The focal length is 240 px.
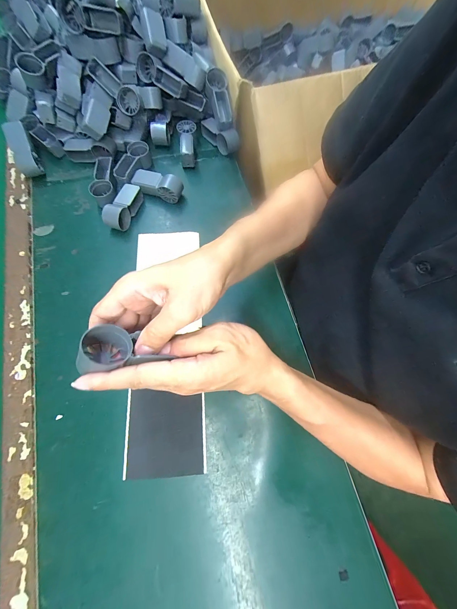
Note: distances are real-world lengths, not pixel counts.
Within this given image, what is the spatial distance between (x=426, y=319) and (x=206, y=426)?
28.7 cm

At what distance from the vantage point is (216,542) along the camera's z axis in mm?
294

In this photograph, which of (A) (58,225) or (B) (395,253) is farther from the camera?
(A) (58,225)

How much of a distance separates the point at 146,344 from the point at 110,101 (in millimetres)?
497

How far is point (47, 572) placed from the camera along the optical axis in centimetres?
28.0

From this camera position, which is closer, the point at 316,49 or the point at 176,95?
the point at 176,95

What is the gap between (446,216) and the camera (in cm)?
17.9

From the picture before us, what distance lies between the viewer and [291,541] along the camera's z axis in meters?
0.300

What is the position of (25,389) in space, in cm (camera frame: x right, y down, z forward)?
(-28.8, 12.1, 33.7)

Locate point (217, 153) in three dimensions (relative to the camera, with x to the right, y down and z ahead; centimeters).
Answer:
(-2.3, -31.9, 50.2)

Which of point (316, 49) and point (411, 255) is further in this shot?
point (316, 49)

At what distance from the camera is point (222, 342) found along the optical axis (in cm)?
20.8

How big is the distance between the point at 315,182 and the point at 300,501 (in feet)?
1.413

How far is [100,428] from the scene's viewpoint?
32.0 cm

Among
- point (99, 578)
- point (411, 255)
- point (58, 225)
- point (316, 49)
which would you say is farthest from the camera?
point (316, 49)

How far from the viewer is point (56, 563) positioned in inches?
11.15

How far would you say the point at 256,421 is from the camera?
33.6cm

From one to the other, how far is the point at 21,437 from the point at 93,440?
97mm

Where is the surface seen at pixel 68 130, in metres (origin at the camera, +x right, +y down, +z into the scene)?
(-0.311, -0.338, 0.463)

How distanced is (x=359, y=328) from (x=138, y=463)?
331 millimetres

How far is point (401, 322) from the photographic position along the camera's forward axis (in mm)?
241

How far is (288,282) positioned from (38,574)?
490 mm

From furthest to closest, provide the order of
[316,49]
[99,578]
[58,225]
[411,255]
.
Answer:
[316,49] → [58,225] → [99,578] → [411,255]
